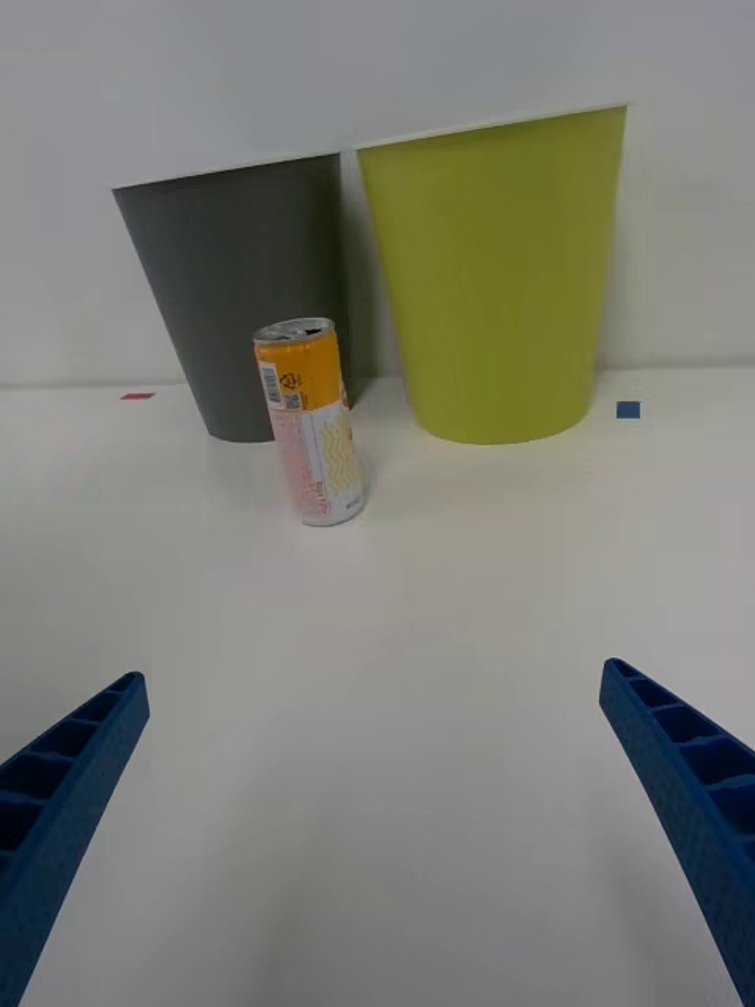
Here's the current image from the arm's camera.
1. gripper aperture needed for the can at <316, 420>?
52 mm, roughly.
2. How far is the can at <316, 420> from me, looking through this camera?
About 392 mm from the camera.
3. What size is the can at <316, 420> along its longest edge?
I make the can at <316, 420> about 143 mm.
